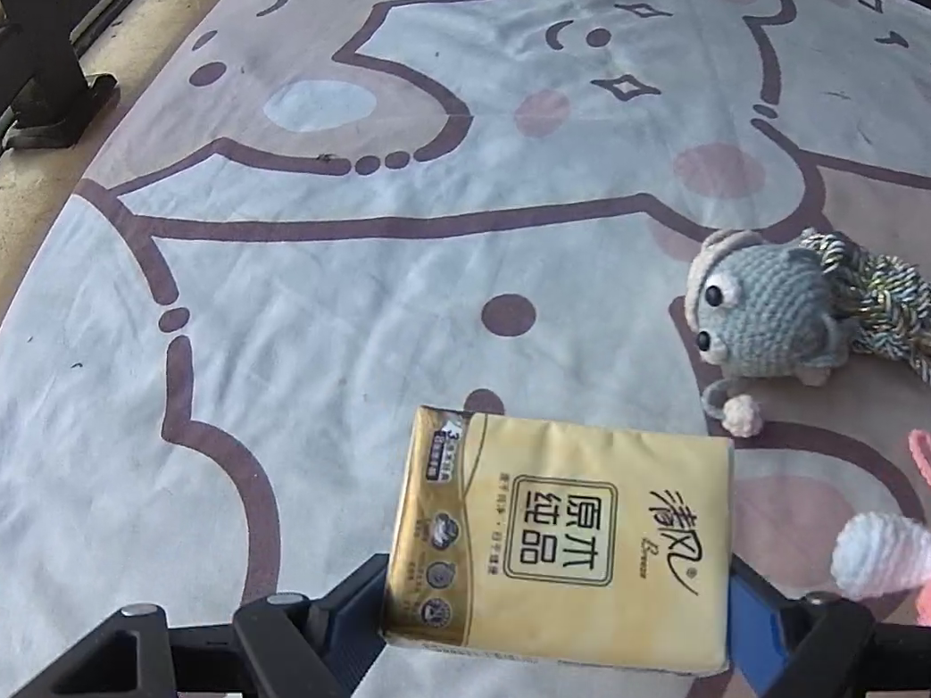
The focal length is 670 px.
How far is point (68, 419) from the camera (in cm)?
22.5
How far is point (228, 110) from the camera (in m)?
0.31
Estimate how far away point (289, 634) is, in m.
0.09
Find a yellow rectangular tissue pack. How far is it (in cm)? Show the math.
Location: (544, 540)
Edge pixels: (397, 523), (728, 559)
Size in the image = sqrt((728 - 397)**2 + (559 - 523)**2) = 333 px
True size ~ 6.5 cm
Depth = focal length * true size / size in the image = 670 * 6.5 / 333 = 13.1 cm
